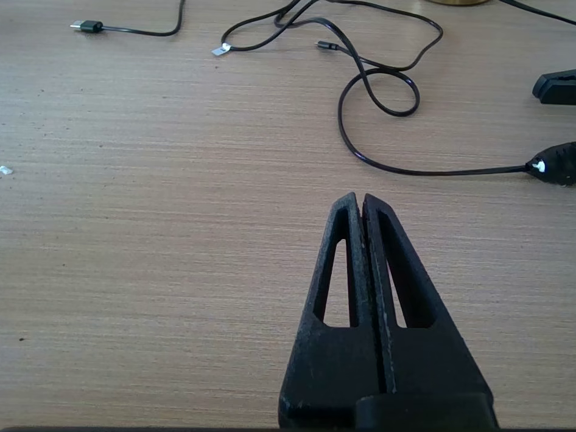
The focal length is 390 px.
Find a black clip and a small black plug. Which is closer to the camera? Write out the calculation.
Black clip: at (570, 87), depth ≈ 38.9 cm
Small black plug: at (559, 166), depth ≈ 33.3 cm
Comparison: 33.3 < 38.9
Closer to the camera: small black plug
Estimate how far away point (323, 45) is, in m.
0.427
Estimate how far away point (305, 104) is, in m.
0.382
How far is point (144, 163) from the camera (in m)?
0.333
